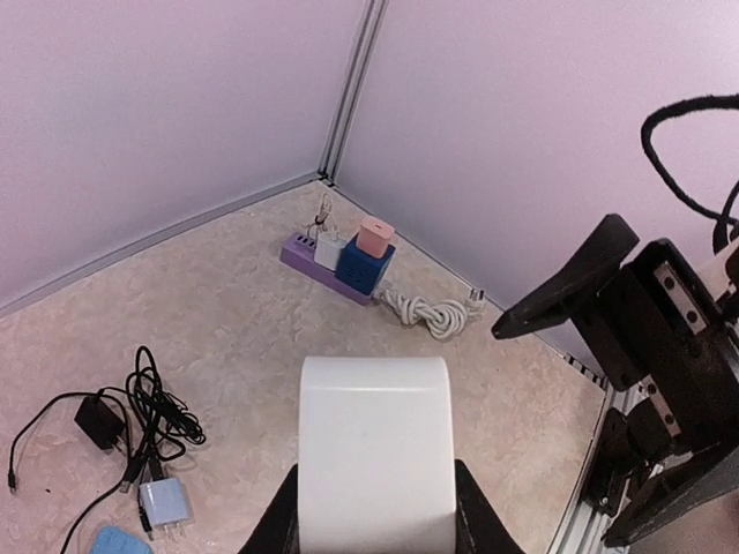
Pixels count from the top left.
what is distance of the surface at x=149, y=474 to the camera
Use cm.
33.5 cm

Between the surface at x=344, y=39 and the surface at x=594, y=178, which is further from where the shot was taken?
The surface at x=344, y=39

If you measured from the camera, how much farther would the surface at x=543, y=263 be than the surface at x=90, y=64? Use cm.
33.9 cm

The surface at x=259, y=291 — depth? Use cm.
57.5 cm

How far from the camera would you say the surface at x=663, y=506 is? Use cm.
10.2 cm

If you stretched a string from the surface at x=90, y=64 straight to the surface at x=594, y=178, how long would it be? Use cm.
73.0 cm

